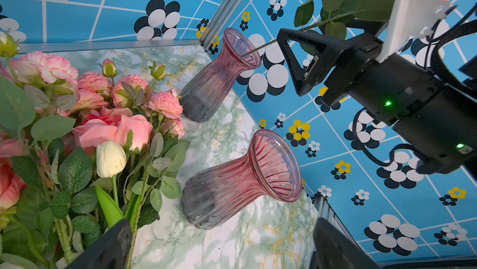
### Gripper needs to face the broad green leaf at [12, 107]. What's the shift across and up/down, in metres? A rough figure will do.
left by 0.23 metres / up by 0.01 metres

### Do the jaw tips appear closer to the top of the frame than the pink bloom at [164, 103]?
nope

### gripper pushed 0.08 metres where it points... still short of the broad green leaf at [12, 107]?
yep

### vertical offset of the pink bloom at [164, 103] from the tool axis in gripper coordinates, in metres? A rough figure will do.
down by 0.04 metres

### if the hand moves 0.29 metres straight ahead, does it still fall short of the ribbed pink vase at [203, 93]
yep

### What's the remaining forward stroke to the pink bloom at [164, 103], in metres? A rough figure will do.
0.26 metres

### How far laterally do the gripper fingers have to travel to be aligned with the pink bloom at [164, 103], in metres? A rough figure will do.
left by 0.10 metres

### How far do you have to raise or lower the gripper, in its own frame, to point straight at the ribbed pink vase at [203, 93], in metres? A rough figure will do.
down by 0.06 metres

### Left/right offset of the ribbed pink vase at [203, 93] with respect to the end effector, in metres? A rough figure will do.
left by 0.04 metres

